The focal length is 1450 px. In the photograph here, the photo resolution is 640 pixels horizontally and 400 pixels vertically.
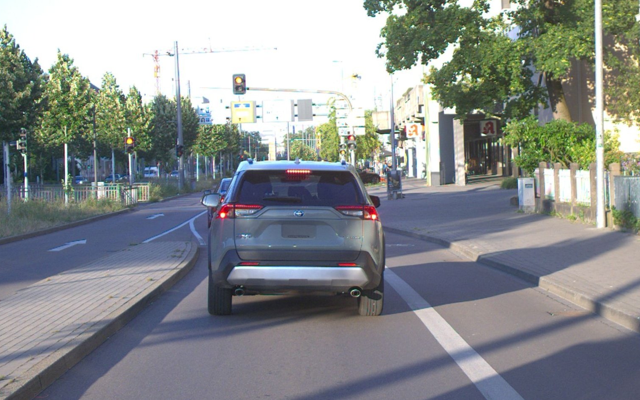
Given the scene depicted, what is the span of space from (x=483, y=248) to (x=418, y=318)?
37.8 feet

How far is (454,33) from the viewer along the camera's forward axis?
141 ft

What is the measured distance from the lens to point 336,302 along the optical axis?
47.4ft

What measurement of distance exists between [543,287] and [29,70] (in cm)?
2896

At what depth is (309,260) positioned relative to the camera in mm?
14153

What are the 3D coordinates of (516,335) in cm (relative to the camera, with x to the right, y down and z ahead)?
(191, 130, 1401)

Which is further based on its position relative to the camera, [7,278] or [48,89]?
[48,89]

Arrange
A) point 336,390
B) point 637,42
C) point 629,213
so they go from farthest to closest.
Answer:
point 637,42 → point 629,213 → point 336,390

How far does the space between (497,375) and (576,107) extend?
118 feet

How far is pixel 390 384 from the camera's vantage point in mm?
10669

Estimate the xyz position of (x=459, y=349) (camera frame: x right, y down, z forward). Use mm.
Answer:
(1240, 1318, 12831)

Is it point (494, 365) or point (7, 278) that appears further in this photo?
point (7, 278)

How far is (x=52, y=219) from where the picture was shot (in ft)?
139

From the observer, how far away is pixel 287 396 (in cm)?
998

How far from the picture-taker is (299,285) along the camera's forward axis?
46.2ft

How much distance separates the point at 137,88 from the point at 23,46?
31146 mm

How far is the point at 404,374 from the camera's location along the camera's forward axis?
11296 mm

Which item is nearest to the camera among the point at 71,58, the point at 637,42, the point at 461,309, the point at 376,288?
the point at 376,288

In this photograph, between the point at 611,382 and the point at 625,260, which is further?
the point at 625,260

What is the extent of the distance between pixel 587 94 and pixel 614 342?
36972mm

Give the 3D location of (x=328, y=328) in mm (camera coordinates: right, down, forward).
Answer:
(82, 1277, 14432)

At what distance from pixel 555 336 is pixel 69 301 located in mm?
5672

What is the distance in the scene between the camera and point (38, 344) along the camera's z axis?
482 inches
